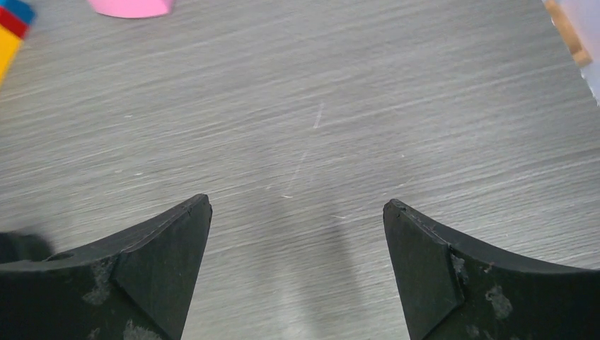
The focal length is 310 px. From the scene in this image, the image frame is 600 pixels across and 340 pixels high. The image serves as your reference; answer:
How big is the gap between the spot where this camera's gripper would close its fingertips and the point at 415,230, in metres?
0.060

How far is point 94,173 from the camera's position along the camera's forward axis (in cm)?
29.3

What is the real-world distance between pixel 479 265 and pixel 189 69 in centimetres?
31.7

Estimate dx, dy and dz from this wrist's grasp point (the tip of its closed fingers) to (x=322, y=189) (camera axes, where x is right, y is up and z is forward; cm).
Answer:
(2.2, 0.1, 11.7)

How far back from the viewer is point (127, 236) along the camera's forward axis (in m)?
0.093

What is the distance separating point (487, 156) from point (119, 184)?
0.334m

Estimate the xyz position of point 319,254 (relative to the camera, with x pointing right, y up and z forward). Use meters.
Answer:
(0.015, -0.069, 0.251)

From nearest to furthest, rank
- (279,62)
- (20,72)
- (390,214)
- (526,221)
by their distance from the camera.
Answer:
1. (390,214)
2. (526,221)
3. (279,62)
4. (20,72)

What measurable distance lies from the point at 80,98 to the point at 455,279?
0.378m

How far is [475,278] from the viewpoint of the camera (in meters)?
0.072

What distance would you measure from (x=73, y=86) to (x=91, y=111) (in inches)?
1.61

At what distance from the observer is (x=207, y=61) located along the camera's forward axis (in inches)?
12.44

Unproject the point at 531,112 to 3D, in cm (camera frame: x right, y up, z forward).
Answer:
(20.3, 5.2, 26.7)

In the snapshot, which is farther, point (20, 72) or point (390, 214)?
point (20, 72)

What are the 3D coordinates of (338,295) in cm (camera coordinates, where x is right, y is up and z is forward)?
(2.9, -9.8, 24.1)

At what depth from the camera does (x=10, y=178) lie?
0.985 ft

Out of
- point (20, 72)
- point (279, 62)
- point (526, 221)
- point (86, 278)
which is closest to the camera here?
point (86, 278)

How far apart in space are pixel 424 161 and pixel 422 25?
0.143 metres

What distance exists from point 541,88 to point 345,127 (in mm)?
179

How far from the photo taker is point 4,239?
245mm

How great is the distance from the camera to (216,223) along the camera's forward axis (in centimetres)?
26.7

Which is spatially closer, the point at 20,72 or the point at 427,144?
the point at 427,144

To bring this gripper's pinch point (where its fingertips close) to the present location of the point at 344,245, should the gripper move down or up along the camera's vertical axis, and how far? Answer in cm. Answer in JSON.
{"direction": "down", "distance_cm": 4.4}

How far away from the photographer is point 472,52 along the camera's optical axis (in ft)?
0.949

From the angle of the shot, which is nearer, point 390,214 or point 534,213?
point 390,214

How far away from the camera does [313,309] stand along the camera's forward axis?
0.240 m

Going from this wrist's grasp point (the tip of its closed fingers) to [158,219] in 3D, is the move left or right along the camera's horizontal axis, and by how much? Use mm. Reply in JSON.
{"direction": "left", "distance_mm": 49}
